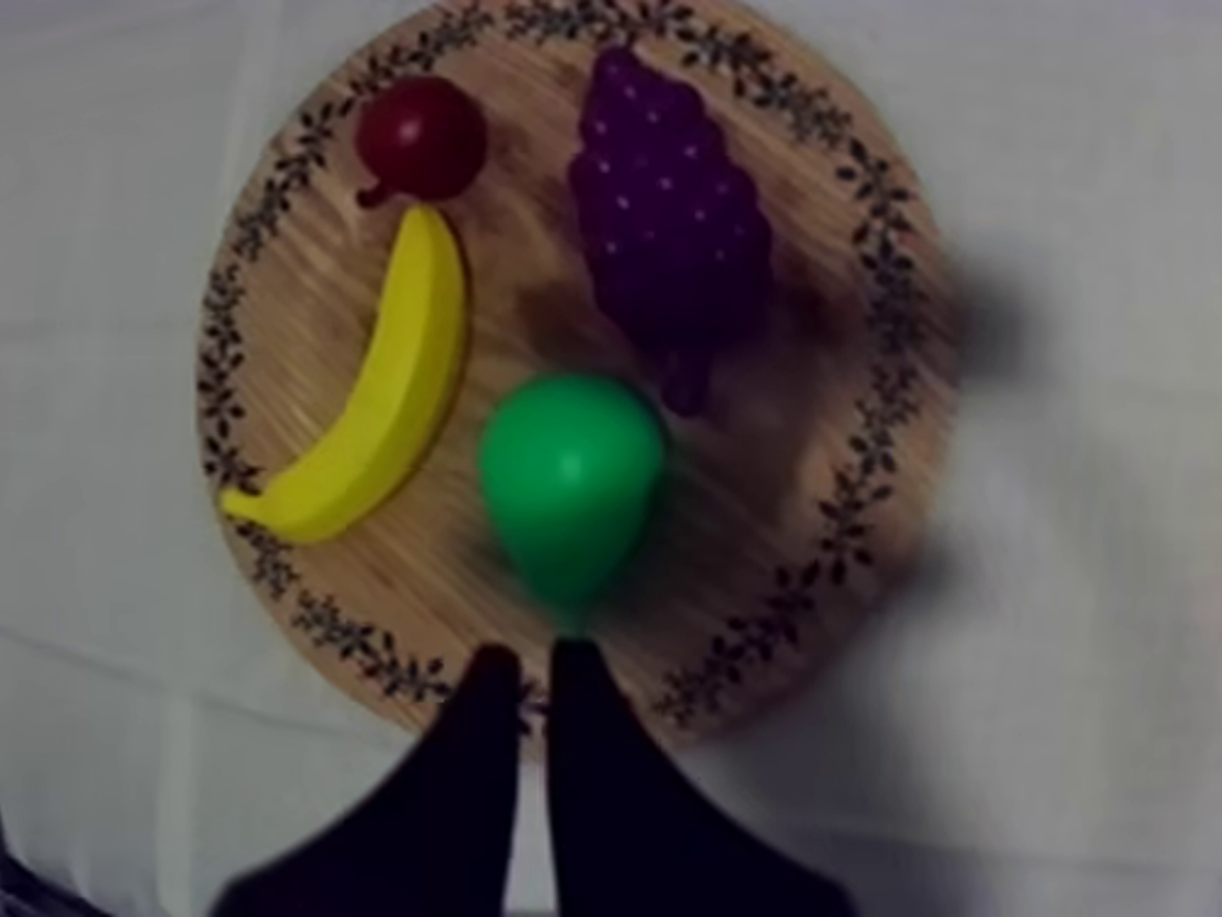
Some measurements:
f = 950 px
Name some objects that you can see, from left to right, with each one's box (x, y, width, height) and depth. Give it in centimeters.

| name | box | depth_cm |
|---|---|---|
| round wooden plate | [198, 0, 758, 744] | 31.8 |
| yellow toy banana | [220, 205, 246, 339] | 33.2 |
| red toy cherry | [356, 76, 132, 131] | 33.1 |
| green toy pear | [478, 373, 190, 264] | 29.7 |
| purple toy grapes | [568, 49, 205, 366] | 28.7 |

